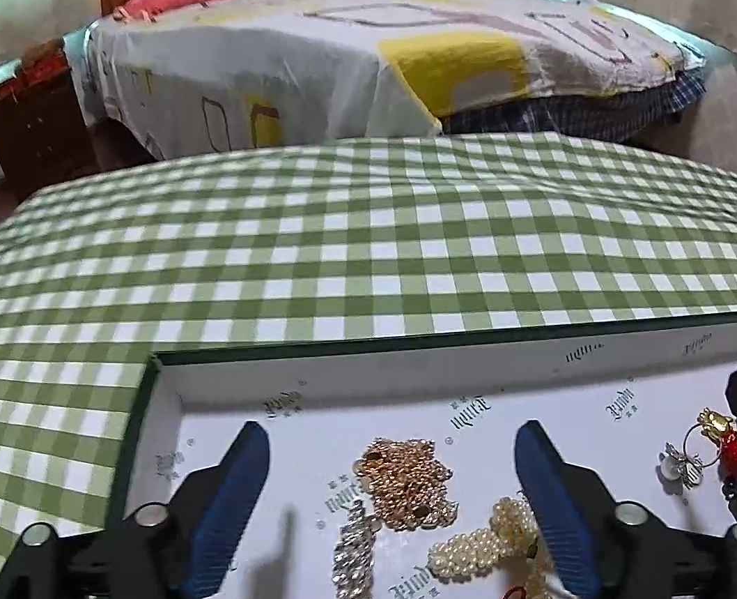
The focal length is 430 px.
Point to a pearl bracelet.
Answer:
(505, 540)

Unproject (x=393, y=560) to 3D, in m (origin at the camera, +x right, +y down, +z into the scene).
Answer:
(0.007, 0.088, 0.126)

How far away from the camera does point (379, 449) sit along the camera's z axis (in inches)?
6.09

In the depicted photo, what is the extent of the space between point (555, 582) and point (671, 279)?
202 millimetres

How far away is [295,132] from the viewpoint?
496 mm

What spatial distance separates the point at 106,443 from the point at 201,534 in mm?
129

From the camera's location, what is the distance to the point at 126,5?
1378mm

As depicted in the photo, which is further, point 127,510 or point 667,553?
point 127,510

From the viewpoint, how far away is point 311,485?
0.482 ft

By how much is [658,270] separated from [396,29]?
15.33 inches

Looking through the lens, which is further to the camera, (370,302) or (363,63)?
(363,63)

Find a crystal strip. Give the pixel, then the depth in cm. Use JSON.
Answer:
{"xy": [355, 558], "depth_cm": 12.7}

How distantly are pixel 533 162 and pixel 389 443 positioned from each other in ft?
0.982

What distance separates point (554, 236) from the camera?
0.240 meters

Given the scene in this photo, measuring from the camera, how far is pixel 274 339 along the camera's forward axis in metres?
0.200

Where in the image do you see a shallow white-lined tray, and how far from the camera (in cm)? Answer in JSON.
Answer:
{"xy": [463, 352], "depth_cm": 15.6}

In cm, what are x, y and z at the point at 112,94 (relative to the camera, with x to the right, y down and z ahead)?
(-92.9, -74.4, 122.0)

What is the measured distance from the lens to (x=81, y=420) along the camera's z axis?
0.168 metres

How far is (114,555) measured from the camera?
0.057m

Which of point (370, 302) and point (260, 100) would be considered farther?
point (260, 100)
